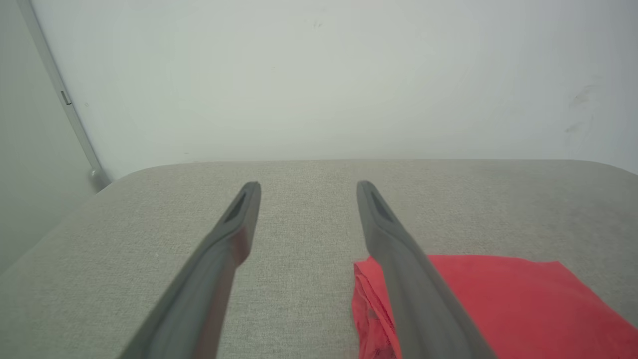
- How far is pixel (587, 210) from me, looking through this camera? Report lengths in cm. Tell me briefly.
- About 34.2 cm from the camera.
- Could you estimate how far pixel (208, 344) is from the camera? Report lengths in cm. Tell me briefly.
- 5.8 cm from the camera.
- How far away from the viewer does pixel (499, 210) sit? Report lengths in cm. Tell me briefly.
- 34.2 cm.
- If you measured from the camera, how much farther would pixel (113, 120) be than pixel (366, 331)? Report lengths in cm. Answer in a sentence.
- The gap is 48.2 cm.
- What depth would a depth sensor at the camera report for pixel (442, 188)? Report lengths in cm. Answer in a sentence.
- It's roughly 39.4 cm from the lens.
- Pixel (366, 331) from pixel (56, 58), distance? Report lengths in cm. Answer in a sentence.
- I get 91.4 cm.
